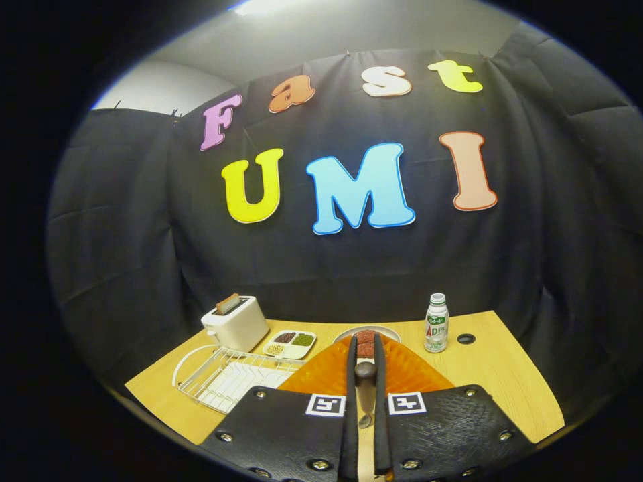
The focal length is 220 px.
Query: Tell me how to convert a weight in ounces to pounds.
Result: Divide the number of ounces by 16 to get pounds.
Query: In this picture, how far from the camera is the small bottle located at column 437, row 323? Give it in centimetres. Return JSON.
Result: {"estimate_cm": 41.7}
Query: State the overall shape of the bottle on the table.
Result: Roughly cylindrical, with a narrower neck
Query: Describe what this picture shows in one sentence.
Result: A fisheye view shows a gripper over a wooden table with a toaster, a wire basket, a divided tray and a bottle, in front of a black curtain with colorful letters.
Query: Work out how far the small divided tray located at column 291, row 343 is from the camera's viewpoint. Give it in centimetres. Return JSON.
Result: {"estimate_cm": 62.3}
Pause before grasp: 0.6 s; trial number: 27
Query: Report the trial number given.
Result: 27
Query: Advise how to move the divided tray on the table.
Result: Keep it level so nothing spills
